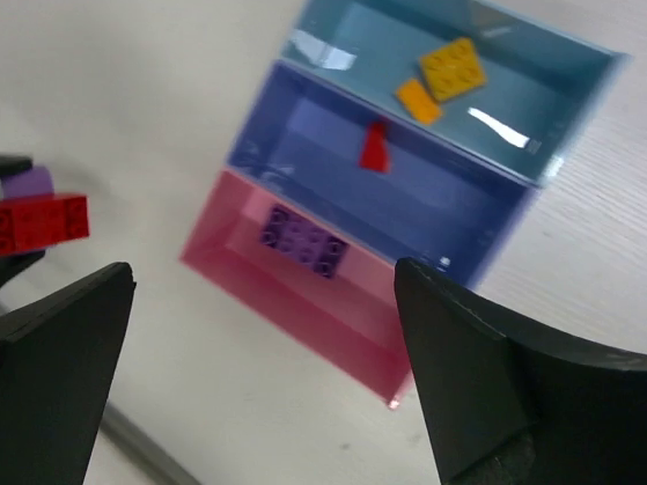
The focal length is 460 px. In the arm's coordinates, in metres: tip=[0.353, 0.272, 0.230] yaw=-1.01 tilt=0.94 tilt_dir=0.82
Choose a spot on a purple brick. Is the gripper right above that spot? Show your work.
Purple brick: at (303, 240)
Going straight down, the gripper lands at: (345, 246)
Gap right in the picture ≈ -0.040 m
Gap up in the picture ≈ 0.002 m
Picture right, in the arm's axes = (cos(yaw), sin(yaw)) = (cos(-1.01), sin(-1.01)) = (0.532, -0.847)
Picture up, in the arm's axes = (-sin(yaw), cos(yaw)) = (0.847, 0.532)
Move = gap right × picture right + gap up × picture up = -0.040 × (0.532, -0.847) + 0.002 × (0.847, 0.532) = (-0.020, 0.035) m
Target = tip + move = (0.353, 0.272) + (-0.020, 0.035) = (0.333, 0.307) m
Distance to move = √((-0.020)² + 0.035²) = 0.040 m
Lined up (within 0.02 m)? 0.040 ≥ 0.02, so no
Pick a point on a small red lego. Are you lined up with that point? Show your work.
Small red lego: at (376, 147)
Going straight down, the gripper lands at: (345, 246)
Gap right in the picture ≈ 0.013 m
Gap up in the picture ≈ 0.065 m
Picture right, in the arm's axes = (cos(yaw), sin(yaw)) = (cos(-1.01), sin(-1.01)) = (0.532, -0.847)
Picture up, in the arm's axes = (-sin(yaw), cos(yaw)) = (0.847, 0.532)
Move = gap right × picture right + gap up × picture up = 0.013 × (0.532, -0.847) + 0.065 × (0.847, 0.532) = (0.062, 0.024) m
Target = tip + move = (0.353, 0.272) + (0.062, 0.024) = (0.415, 0.296) m
Distance to move = √(0.062² + 0.024²) = 0.066 m
Lined up (within 0.02 m)? 0.066 ≥ 0.02, so no
